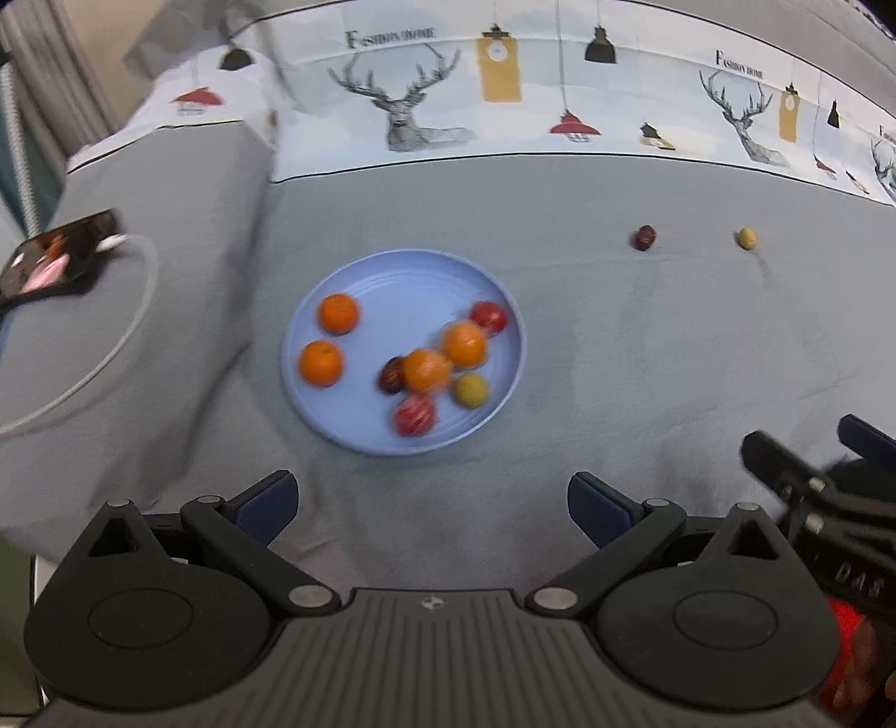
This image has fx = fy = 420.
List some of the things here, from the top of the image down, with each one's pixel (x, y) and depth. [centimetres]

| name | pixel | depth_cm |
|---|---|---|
| brown date fruit | [645, 237] | 39.1 |
| yellow-green round fruit | [747, 238] | 39.0 |
| blue plate | [406, 297] | 37.0 |
| orange fruit | [338, 314] | 34.4 |
| red round fruit | [490, 316] | 33.6 |
| orange fruit | [464, 343] | 31.6 |
| orange fruit | [320, 363] | 31.8 |
| orange fruit | [425, 371] | 30.4 |
| brown date fruit | [391, 378] | 31.8 |
| yellow-green round fruit | [471, 390] | 31.1 |
| red round fruit | [416, 415] | 29.6 |

